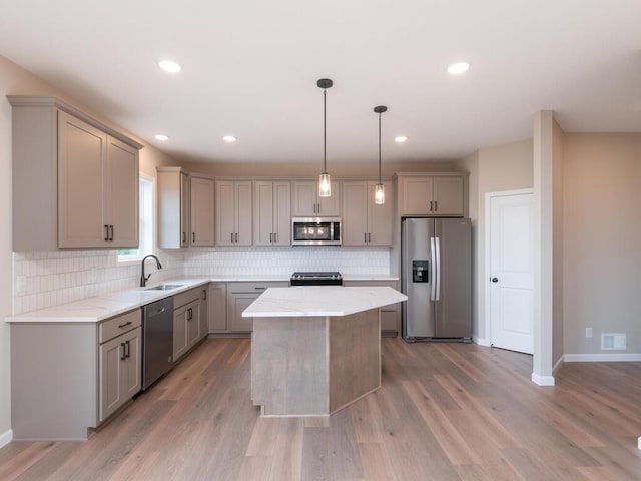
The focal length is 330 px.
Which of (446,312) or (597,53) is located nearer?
(597,53)

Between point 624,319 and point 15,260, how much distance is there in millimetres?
5939

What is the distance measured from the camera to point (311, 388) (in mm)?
2670

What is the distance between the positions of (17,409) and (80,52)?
2492 mm

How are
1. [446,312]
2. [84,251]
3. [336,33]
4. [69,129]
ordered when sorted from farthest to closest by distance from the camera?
[446,312]
[84,251]
[69,129]
[336,33]

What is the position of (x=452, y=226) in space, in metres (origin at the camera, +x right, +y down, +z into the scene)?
(1.83, -0.19, 4.55)

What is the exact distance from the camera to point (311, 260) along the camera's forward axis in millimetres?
5312

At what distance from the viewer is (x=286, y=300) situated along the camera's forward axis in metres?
2.84

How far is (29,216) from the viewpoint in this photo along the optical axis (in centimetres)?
229

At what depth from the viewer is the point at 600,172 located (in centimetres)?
379

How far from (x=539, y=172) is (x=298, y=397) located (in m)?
3.06

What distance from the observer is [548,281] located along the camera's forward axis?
3.18 metres

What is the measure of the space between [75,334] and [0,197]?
1.05m

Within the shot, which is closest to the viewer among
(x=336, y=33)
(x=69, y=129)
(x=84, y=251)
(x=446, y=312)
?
(x=336, y=33)

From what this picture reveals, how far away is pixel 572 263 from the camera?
3.79 metres

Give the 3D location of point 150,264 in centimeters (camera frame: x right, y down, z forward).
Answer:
(-218, 30, 421)

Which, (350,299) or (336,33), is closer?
(336,33)

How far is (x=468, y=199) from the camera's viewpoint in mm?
4816

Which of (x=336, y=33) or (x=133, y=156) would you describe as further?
(x=133, y=156)

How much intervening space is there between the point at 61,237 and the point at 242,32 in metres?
1.89

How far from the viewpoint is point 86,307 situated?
8.59ft

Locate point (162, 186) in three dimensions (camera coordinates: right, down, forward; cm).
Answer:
(-215, -73, 447)

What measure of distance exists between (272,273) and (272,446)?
3.20 m
